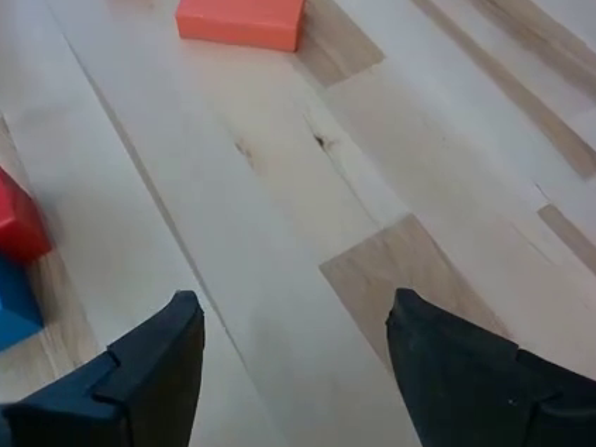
**Question:** Range to pixel (171,348) in cm? Tell me briefly.
**Answer:** Roughly 7.3 centimeters.

**Question:** What's the camera's distance to pixel (286,143) in cm? Answer in a sentence.
**Answer:** It's roughly 20.5 centimeters from the lens.

**Question:** Between pixel (245,282) and pixel (174,43), what's the distance in cm? Tell me briefly.
**Answer:** About 13.4 centimeters, straight-line.

**Question:** Could you check if pixel (4,21) is closer to the camera than 50 centimeters?
**Answer:** Yes

**Question:** Between pixel (245,282) and pixel (174,43), which is further from where the shot was taken? Answer in a sentence.
**Answer:** It's pixel (174,43).

